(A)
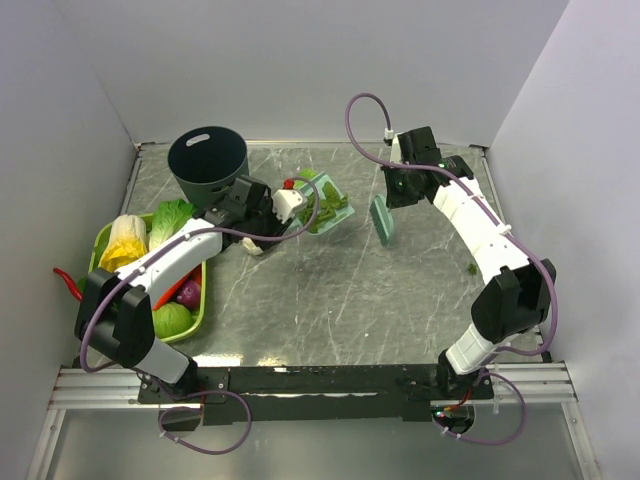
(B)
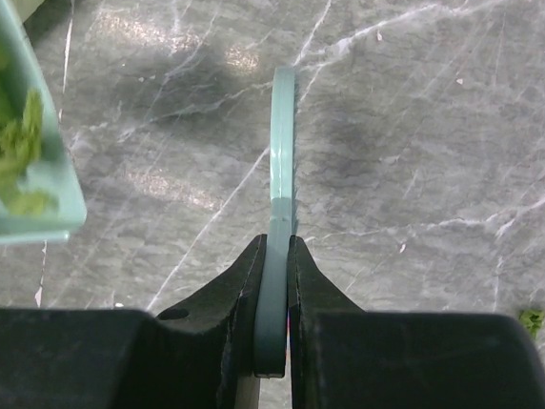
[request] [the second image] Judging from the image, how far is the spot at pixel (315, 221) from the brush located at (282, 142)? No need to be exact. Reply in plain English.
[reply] Around 19 centimetres, point to point.
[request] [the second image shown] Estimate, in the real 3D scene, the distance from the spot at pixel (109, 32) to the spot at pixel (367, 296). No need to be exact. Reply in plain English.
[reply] I'd say 33 centimetres.
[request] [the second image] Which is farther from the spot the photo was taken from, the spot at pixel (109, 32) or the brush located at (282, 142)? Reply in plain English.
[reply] That would be the spot at pixel (109, 32).
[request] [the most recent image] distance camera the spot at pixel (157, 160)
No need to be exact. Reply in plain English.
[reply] Approximately 35 centimetres.
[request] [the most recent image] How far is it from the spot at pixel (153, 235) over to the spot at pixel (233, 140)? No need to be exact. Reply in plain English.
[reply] Looks like 12 centimetres.
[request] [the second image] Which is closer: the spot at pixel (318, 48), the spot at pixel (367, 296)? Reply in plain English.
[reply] The spot at pixel (318, 48) is closer to the camera.
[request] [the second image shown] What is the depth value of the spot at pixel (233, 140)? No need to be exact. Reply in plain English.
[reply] 34 centimetres from the camera.
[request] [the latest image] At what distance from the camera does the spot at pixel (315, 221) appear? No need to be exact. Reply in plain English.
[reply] Looks like 35 centimetres.
